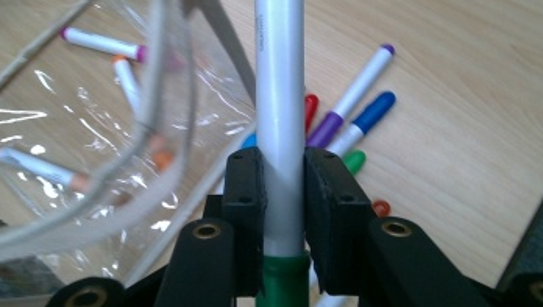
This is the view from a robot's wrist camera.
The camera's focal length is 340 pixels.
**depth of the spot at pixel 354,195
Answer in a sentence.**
In camera coordinates, the spot at pixel 354,195 has a depth of 0.081 m.

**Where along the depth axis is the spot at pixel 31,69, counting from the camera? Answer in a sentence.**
The distance from the camera to the spot at pixel 31,69 is 0.331 m.

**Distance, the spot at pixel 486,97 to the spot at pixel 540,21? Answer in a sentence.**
In the real scene, the spot at pixel 486,97 and the spot at pixel 540,21 are separated by 0.102 m, point to point.

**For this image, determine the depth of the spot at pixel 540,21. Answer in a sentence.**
Looking through the camera, the spot at pixel 540,21 is about 0.334 m away.

